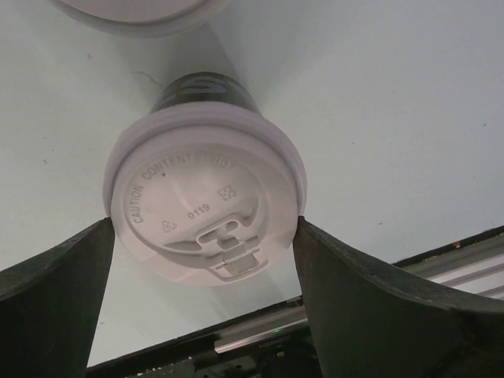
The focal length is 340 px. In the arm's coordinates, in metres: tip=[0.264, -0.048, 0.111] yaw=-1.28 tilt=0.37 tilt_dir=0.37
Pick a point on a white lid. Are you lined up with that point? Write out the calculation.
White lid: pixel (201, 184)
Going straight down, the gripper lands at: (202, 227)
Error right in the image: about 0.000 m
Error up in the image: about 0.025 m
Image right, in the arm's axes = (cos(yaw), sin(yaw)) = (cos(-1.28), sin(-1.28)) = (0.287, -0.958)
Image up, in the arm's axes = (-sin(yaw), cos(yaw)) = (0.958, 0.287)
Move = error right * image right + error up * image up = 0.000 * (0.287, -0.958) + 0.025 * (0.958, 0.287) = (0.024, 0.007) m
Target = tip + move = (0.264, -0.048) + (0.024, 0.007) = (0.288, -0.041) m
Distance to move = sqrt(0.024^2 + 0.007^2) = 0.025 m
Lined up (within 0.02 m)? 0.025 >= 0.02, so no
